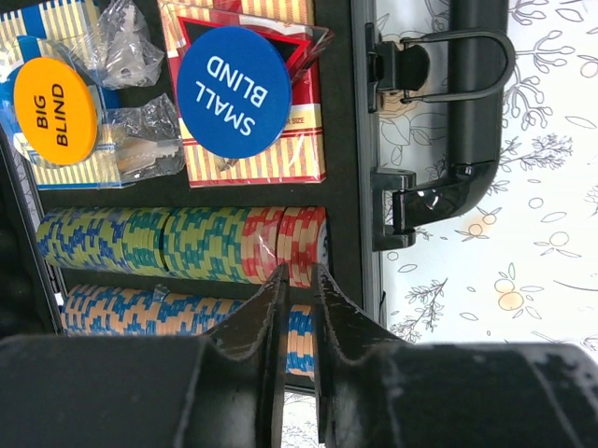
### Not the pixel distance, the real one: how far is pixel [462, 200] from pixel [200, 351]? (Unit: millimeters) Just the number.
163

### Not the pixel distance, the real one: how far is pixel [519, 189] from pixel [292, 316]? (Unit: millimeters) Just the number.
132

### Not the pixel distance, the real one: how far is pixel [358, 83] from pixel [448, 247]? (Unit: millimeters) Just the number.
110

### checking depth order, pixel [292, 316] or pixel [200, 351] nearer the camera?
pixel [200, 351]

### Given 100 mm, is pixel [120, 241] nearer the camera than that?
No

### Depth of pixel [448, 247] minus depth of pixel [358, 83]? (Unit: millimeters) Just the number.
61

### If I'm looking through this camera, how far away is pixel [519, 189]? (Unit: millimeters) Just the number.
187

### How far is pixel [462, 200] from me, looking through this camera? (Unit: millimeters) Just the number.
173

